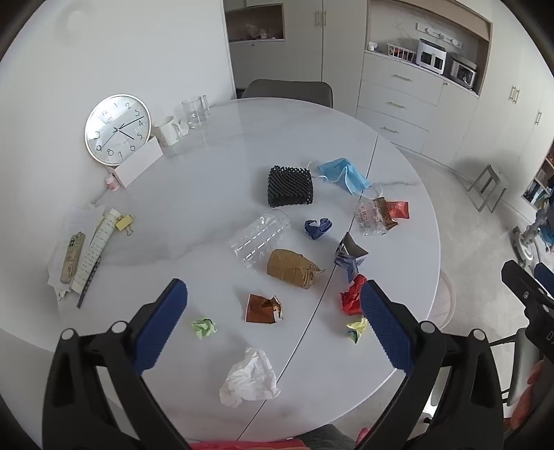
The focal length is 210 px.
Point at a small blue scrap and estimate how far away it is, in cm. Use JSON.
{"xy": [314, 232], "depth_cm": 43.0}
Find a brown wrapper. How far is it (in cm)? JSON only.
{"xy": [287, 266], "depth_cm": 36.4}
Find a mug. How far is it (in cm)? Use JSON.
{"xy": [168, 132], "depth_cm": 67.1}
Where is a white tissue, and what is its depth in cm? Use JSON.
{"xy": [251, 380], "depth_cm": 27.7}
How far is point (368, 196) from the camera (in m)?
0.508
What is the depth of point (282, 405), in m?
0.258
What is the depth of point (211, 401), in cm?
26.1
